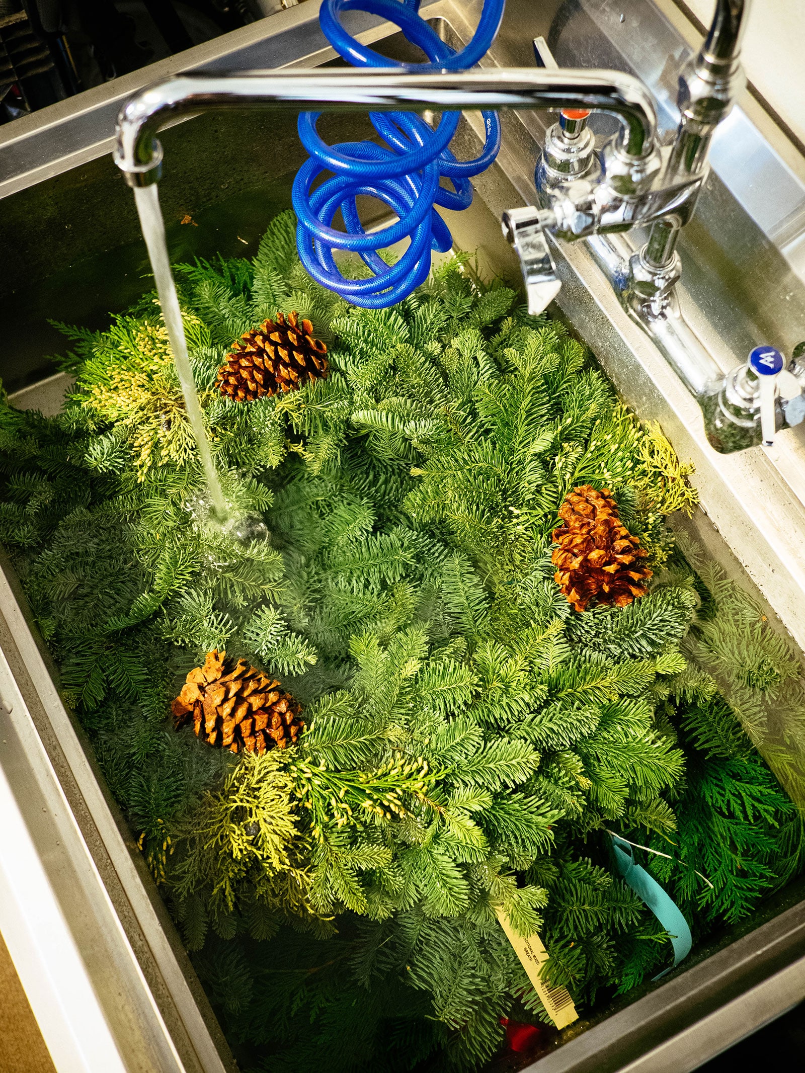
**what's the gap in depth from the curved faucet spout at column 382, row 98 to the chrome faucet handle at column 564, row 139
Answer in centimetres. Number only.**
11.8

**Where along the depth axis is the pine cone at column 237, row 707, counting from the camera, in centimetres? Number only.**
71.2

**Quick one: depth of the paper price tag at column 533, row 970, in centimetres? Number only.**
69.5

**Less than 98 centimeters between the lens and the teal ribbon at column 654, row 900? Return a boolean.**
true

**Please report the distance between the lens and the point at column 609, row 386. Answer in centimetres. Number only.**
82.3

